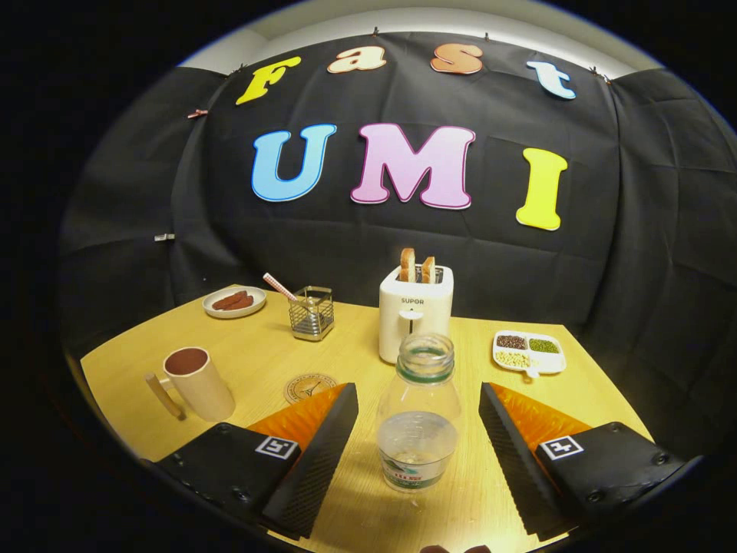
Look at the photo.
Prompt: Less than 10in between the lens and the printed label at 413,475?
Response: Yes.

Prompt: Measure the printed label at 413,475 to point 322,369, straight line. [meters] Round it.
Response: 0.28m.

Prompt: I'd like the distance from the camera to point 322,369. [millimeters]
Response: 396mm.

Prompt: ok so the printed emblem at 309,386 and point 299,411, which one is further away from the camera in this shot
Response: The printed emblem at 309,386.

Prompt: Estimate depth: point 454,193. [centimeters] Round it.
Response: 66cm.

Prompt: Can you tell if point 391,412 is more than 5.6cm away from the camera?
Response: Yes.

